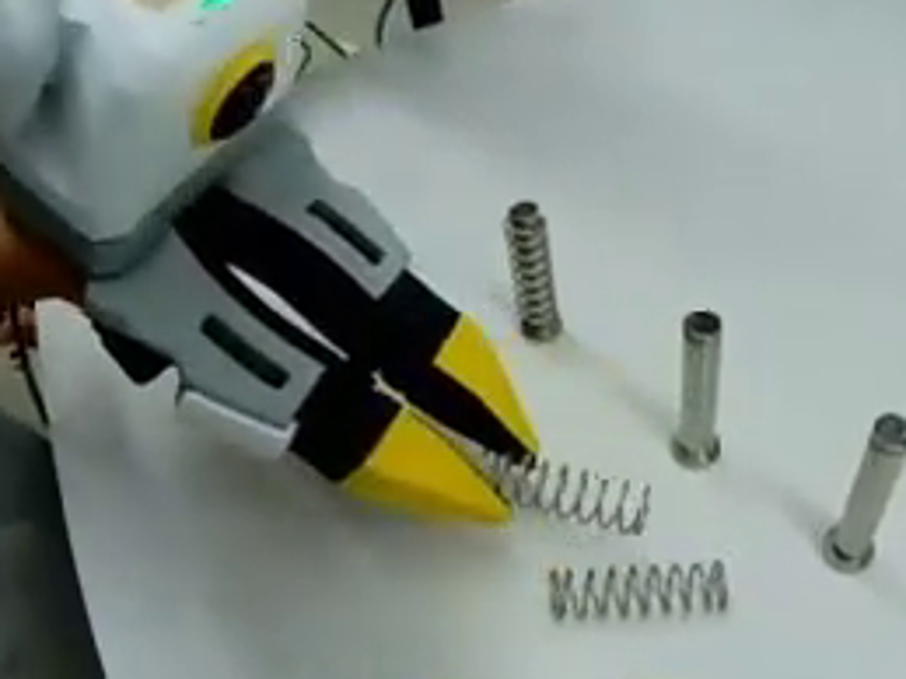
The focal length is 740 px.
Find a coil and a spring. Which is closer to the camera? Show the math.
Coil: pixel (564, 491), depth: about 24.5 cm
Spring: pixel (634, 593), depth: about 21.5 cm
Compare the depths: 21.5 < 24.5
Answer: spring
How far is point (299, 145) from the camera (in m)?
0.208
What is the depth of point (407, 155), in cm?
43.2
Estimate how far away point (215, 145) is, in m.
0.158
